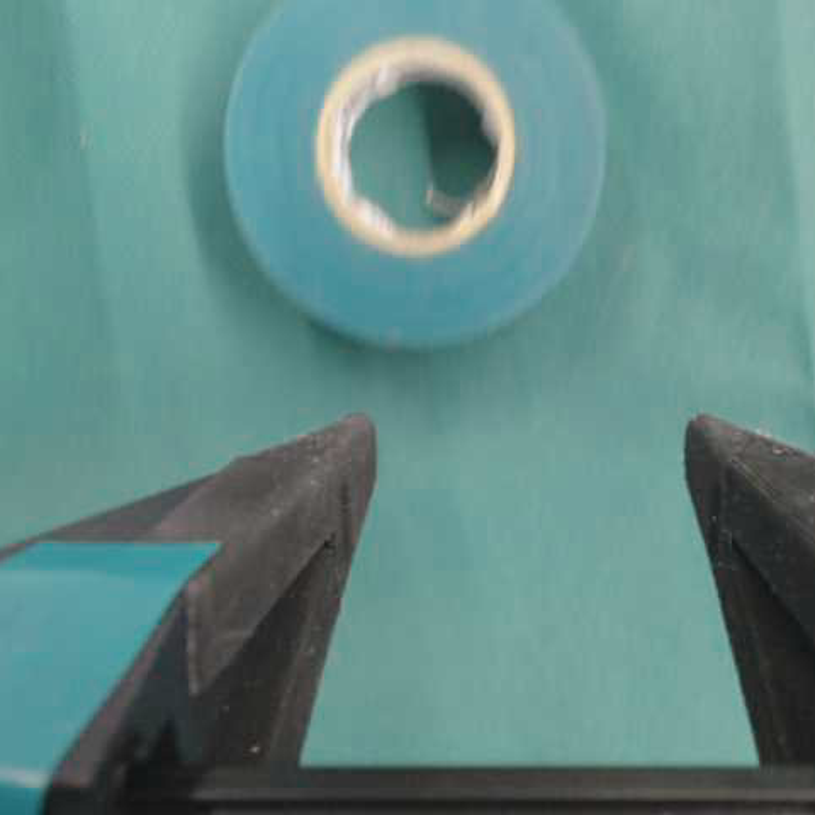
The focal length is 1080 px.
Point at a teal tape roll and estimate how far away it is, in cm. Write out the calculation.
Pixel: (410, 297)
Edge pixels: (228, 174), (601, 174)
Size in pixels = 601 - 228 = 373 px
Actual size ~ 6.9 cm
Distance = focal length * actual size / size in pixels = 1080 * 6.9 / 373 = 20.0 cm
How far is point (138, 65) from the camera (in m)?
0.216
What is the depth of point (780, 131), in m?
0.217
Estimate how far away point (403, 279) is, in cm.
20.3
